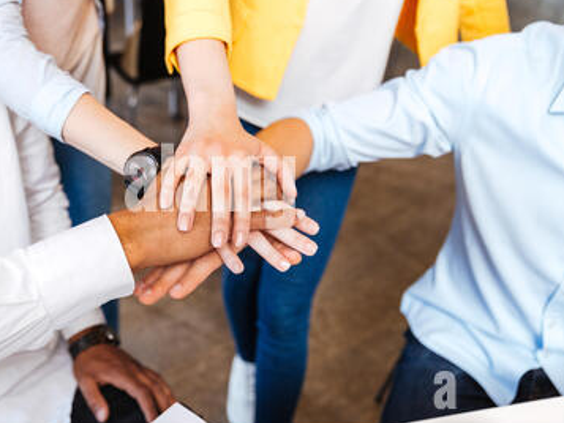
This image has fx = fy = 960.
- From the white sneaker located at x=240, y=393, how far is the blue jeans located at x=283, y=300 (cm)?
- 33 cm
- Depth estimate for the dark trousers located at x=427, y=387, please. Measure in cm.
- 146 cm
- What is the distance between the camera and the white sneaker (cm)?
- 193 cm
